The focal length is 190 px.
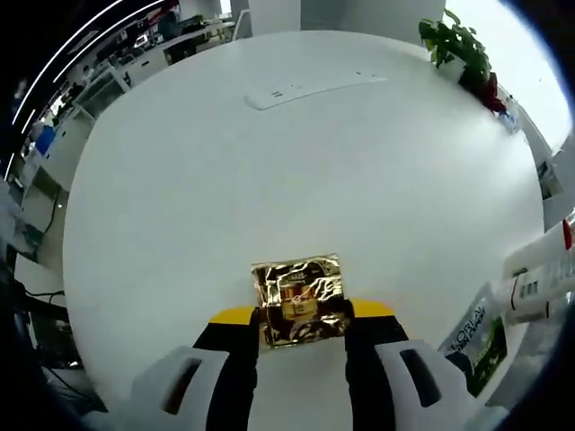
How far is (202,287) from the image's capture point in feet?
0.44

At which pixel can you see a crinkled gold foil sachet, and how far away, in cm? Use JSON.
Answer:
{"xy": [299, 301], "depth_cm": 11.2}

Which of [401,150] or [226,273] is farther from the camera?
[401,150]

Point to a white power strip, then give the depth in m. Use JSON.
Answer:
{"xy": [314, 85], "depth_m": 0.258}

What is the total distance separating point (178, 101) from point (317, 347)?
1.375 feet

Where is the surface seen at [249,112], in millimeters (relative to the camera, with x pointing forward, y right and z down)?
(227, -57, -139)

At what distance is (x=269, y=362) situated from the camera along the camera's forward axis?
0.362 ft

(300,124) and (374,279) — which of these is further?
(300,124)

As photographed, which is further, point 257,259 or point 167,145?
point 167,145

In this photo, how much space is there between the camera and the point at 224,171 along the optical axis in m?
0.18

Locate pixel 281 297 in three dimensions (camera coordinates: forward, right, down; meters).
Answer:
(0.112, -0.006, 0.052)

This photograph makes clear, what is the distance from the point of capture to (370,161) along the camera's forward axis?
185 millimetres

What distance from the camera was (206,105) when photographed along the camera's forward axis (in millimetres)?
246

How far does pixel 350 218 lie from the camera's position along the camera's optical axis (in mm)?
158

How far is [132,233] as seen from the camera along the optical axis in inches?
6.13

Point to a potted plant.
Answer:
(458, 45)

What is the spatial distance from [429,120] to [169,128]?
0.42 metres

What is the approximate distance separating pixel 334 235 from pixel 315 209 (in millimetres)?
28

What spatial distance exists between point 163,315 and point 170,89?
1.511ft

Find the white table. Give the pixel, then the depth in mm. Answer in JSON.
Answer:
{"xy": [269, 171], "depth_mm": 181}

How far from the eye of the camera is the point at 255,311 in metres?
0.10
